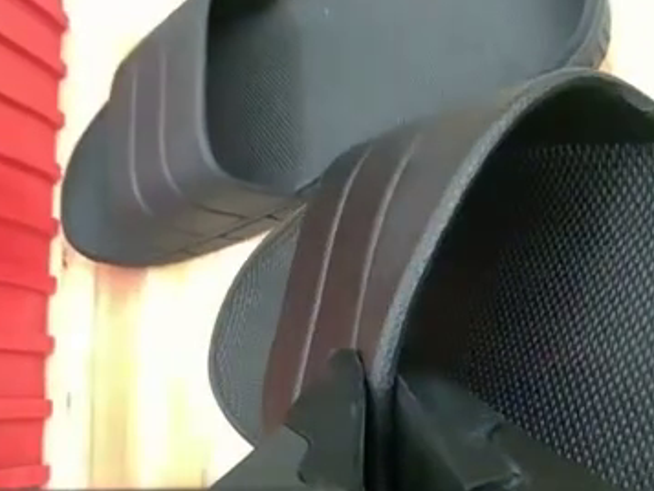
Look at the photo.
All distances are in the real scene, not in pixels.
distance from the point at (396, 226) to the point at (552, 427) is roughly 7.3 cm
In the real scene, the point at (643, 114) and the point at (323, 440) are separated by 11.2 cm, point to point.
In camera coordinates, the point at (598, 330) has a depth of 14.2 cm.
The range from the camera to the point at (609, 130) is 14.2 cm.
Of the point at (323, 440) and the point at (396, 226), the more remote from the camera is the point at (396, 226).
